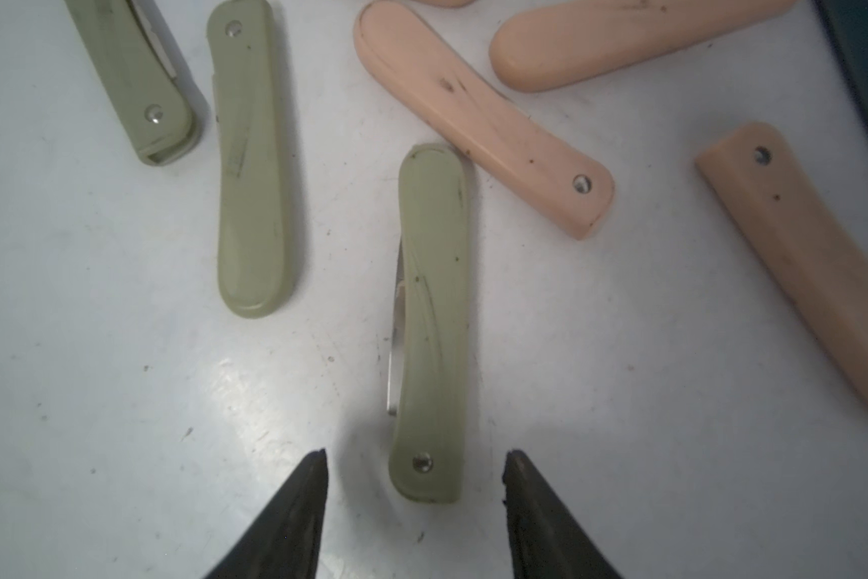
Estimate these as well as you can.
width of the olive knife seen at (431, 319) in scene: 2.3 cm.
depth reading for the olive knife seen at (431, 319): 9.9 cm.
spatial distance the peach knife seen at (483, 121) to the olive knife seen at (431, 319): 6.0 cm.
